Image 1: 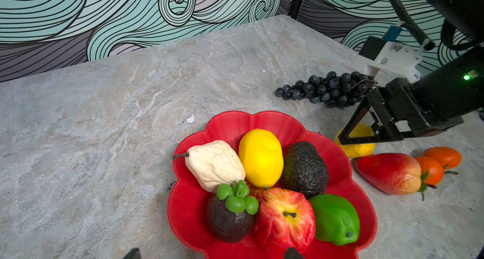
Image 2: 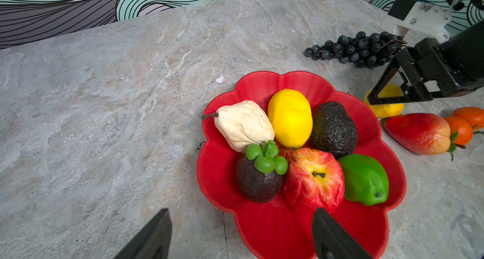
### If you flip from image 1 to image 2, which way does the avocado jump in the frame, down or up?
Up

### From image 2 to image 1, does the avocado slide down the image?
Yes

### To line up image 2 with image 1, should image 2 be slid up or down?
Down

